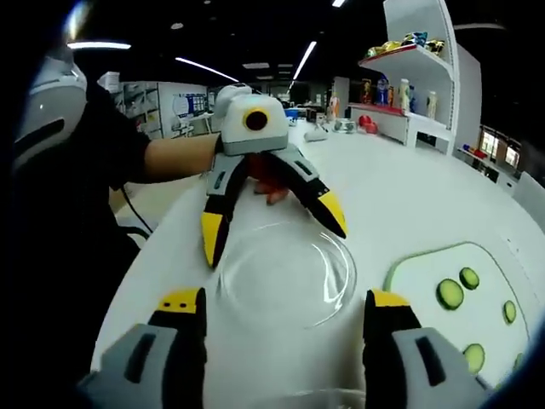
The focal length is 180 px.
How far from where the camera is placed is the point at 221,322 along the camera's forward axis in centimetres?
10.4

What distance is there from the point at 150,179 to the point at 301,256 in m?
0.37

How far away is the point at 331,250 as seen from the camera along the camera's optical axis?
0.17 metres

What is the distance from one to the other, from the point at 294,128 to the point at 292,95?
601.3cm

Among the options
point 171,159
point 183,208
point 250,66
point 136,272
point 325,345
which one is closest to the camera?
point 325,345

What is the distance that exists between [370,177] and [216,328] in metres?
0.34

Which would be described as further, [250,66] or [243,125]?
[250,66]

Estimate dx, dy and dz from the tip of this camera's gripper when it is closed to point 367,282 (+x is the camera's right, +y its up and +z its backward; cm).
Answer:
(6.1, -1.0, -0.3)

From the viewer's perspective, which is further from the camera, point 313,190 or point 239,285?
point 313,190

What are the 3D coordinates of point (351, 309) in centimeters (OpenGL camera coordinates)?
(5.2, -7.8, -11.1)

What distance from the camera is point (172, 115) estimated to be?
4.83 metres

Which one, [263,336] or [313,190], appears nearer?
[263,336]

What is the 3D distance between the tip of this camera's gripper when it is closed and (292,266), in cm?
2.4

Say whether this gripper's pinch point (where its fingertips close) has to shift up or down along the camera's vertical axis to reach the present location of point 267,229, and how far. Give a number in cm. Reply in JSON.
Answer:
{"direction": "up", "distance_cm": 2.9}

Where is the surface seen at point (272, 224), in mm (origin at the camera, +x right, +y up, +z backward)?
(-10, -21, -203)

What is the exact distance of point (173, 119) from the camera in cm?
491.9

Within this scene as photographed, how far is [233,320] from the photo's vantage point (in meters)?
0.11

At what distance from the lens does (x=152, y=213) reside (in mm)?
1639

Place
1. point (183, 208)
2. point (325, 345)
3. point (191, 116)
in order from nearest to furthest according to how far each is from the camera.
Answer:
1. point (325, 345)
2. point (183, 208)
3. point (191, 116)

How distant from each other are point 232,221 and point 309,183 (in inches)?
3.92

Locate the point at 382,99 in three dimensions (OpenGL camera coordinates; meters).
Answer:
(0.598, 0.631, -0.803)

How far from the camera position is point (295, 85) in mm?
5477

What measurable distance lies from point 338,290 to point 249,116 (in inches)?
7.10

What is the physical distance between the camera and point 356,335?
9.3 cm

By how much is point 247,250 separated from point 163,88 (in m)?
6.72

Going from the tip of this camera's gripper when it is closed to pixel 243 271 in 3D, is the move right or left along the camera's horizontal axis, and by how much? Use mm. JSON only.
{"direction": "left", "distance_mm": 45}

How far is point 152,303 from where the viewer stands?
10.7 cm
